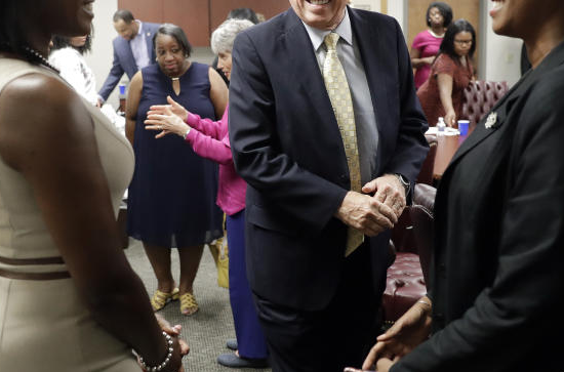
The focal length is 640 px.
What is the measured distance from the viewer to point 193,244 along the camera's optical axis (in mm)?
3473

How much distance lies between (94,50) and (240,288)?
6.36 meters

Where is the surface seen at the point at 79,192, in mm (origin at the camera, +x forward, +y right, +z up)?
(893, -289, -9)

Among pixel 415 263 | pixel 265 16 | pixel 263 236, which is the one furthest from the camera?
pixel 265 16

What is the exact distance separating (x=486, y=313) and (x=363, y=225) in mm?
594

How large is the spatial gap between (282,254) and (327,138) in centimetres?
33

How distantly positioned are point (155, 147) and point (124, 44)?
314 cm

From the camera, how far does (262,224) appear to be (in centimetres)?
174

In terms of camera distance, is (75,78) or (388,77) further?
(75,78)

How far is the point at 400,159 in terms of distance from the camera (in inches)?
71.1

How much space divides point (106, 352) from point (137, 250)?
3.83 m

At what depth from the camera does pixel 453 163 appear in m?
1.15

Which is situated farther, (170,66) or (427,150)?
(170,66)

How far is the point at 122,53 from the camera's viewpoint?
618cm

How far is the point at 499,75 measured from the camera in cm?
939

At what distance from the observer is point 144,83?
3.38 metres

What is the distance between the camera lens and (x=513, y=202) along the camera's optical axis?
1.00 metres

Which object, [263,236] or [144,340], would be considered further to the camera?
[263,236]

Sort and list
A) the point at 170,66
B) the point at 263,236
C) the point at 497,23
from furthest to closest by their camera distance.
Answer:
the point at 170,66 → the point at 263,236 → the point at 497,23

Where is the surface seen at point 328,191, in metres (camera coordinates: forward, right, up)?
(1.61, 0.11, -0.01)

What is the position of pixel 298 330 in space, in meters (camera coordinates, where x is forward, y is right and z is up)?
(1.73, 0.04, -0.39)

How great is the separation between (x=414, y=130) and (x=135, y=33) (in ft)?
15.7

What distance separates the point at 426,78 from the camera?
639 centimetres
